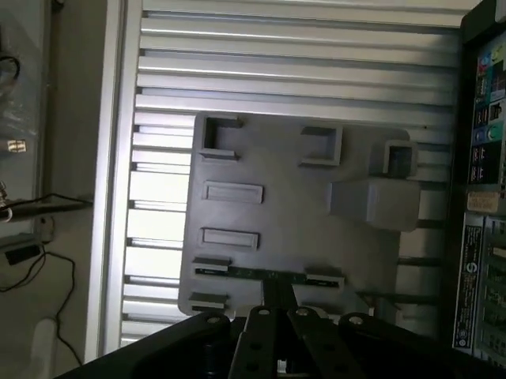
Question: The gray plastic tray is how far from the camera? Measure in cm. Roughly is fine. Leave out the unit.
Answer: 31

